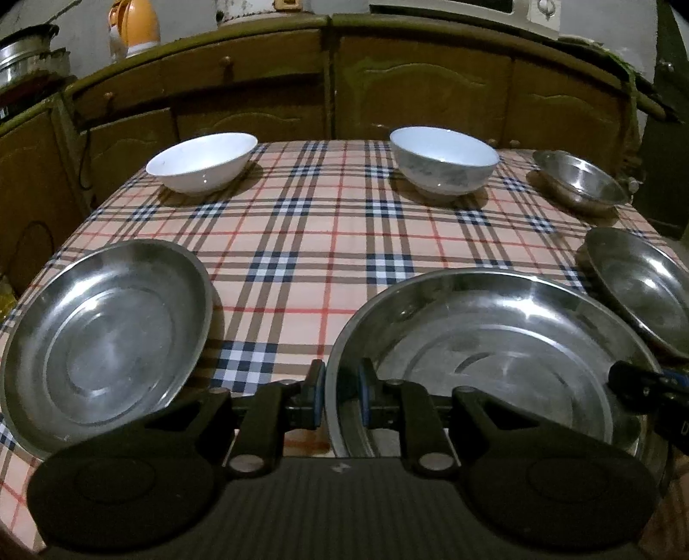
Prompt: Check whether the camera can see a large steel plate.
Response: yes

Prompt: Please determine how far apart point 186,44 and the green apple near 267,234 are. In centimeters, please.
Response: I don't see the green apple anywhere in the frame.

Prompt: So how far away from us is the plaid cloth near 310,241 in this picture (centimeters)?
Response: 28.1 cm or so.

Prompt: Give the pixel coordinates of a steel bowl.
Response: 577,181

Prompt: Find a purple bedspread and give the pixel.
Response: I don't see a purple bedspread.

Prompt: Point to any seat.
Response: I don't see any seat in this image.

